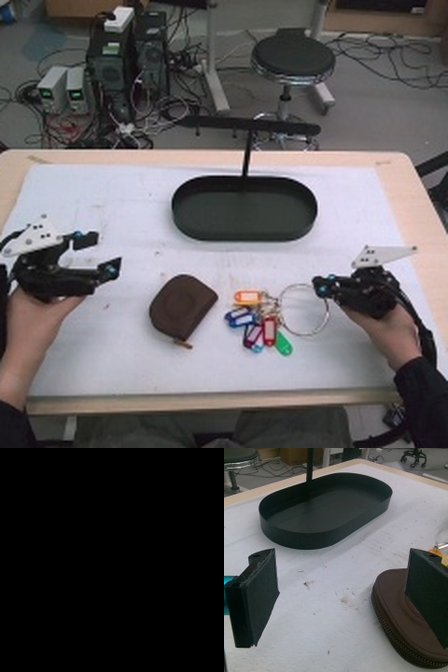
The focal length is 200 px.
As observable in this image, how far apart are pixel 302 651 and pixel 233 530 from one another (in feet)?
0.75

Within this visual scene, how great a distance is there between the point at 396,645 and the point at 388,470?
0.57m

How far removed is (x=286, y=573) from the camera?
0.853 ft

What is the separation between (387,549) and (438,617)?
24.2cm

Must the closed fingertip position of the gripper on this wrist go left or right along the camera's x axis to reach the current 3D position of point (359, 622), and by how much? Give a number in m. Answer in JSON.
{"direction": "right", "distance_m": 0.022}

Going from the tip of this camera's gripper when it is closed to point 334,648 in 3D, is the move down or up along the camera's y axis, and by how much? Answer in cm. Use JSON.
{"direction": "down", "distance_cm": 7.7}

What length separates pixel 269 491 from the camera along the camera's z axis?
0.46m

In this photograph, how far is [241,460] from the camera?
3.174ft

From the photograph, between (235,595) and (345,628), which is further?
(345,628)

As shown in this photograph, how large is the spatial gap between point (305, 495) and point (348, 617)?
0.29 m

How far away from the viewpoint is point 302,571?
0.27m

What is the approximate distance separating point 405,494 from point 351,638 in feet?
1.34

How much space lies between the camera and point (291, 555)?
0.945 ft

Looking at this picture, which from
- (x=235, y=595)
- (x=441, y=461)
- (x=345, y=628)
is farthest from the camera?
(x=441, y=461)

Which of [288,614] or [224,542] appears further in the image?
[224,542]

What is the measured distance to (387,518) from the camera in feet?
1.30

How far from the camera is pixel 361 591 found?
0.827ft

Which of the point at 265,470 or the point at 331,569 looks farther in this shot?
the point at 265,470

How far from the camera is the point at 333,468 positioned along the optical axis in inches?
23.63

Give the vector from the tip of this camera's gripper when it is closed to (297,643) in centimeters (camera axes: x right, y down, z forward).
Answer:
(-4.0, 7.3, 7.9)

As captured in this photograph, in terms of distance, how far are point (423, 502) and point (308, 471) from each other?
0.874ft

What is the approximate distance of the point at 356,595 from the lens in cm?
24.5

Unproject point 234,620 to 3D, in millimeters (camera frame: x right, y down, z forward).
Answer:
(-38, 23, 74)

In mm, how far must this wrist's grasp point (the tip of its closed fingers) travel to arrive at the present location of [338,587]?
141

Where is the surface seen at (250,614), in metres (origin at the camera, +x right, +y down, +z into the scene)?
(-0.033, 0.021, 0.075)

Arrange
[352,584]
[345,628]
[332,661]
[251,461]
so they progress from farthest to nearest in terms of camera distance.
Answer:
[251,461] > [352,584] > [345,628] > [332,661]

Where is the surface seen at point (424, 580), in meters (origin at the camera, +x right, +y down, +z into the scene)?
(0.041, 0.010, 0.096)
